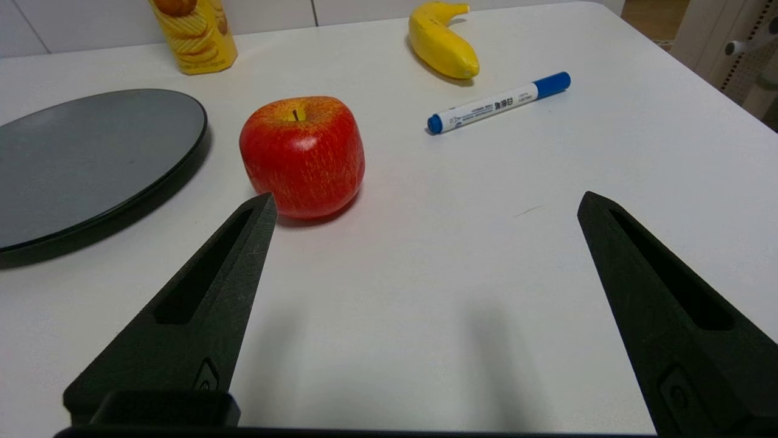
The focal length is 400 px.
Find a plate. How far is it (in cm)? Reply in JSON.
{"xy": [85, 162], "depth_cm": 31.8}
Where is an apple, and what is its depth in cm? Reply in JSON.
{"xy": [302, 155], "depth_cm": 22.4}
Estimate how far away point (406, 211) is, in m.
0.266
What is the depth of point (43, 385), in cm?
19.3
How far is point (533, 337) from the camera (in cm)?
19.4
